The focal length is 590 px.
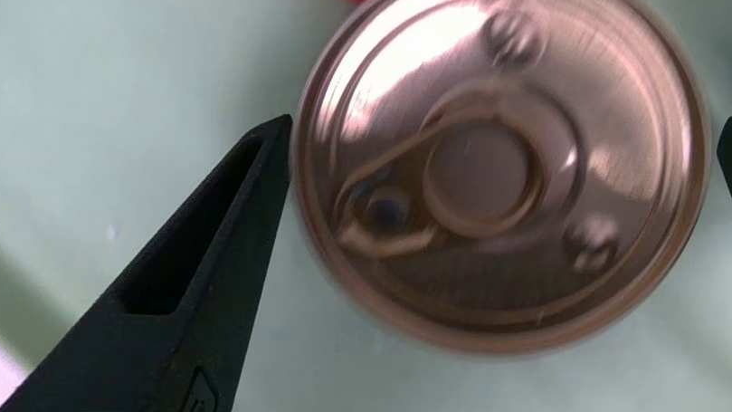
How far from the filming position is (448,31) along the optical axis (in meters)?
0.10

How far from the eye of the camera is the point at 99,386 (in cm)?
6.9

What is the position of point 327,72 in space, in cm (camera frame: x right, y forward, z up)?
(-0.6, 10.2, 2.3)

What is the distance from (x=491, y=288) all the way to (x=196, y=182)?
0.07 metres

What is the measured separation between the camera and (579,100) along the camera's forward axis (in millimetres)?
94

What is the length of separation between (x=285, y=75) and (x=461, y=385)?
84mm

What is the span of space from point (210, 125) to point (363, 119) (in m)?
0.04

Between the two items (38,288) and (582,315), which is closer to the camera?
(582,315)

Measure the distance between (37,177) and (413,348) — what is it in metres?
0.09

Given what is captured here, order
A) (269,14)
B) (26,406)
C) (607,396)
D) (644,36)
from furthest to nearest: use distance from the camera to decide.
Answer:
(607,396)
(269,14)
(644,36)
(26,406)

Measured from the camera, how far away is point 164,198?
0.452 feet

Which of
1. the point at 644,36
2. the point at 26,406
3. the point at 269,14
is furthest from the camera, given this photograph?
the point at 269,14

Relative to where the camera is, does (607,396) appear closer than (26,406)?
No

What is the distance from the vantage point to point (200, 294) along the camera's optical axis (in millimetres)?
79

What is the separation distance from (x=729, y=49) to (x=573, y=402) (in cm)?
9.1

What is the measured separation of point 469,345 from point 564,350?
3.9 centimetres

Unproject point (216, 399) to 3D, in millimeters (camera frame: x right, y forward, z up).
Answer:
(-20, 86, -26)

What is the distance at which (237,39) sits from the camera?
124 mm

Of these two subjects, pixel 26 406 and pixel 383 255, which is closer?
pixel 26 406

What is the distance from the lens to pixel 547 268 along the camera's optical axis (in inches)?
4.08

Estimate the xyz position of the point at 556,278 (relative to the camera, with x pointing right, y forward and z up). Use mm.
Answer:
(35, 104, -13)

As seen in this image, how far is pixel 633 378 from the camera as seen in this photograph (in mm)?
140

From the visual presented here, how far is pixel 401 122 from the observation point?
0.10 m
